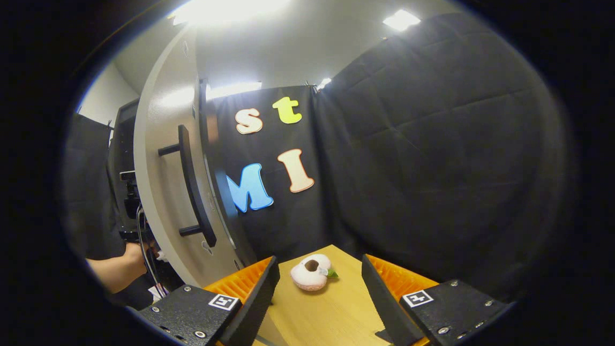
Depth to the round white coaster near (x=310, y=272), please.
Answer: Maybe 523 millimeters.
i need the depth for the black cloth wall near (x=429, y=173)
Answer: I'd estimate 601 millimeters.
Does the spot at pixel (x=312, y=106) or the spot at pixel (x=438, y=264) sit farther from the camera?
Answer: My answer is the spot at pixel (x=312, y=106).
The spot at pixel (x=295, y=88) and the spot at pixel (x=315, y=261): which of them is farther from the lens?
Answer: That would be the spot at pixel (x=295, y=88).
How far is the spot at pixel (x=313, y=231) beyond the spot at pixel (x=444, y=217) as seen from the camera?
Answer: Looks like 448 millimeters.
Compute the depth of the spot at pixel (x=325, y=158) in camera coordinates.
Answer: 1157 millimeters or so.
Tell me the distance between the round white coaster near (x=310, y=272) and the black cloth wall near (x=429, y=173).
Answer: Just about 671 millimeters.
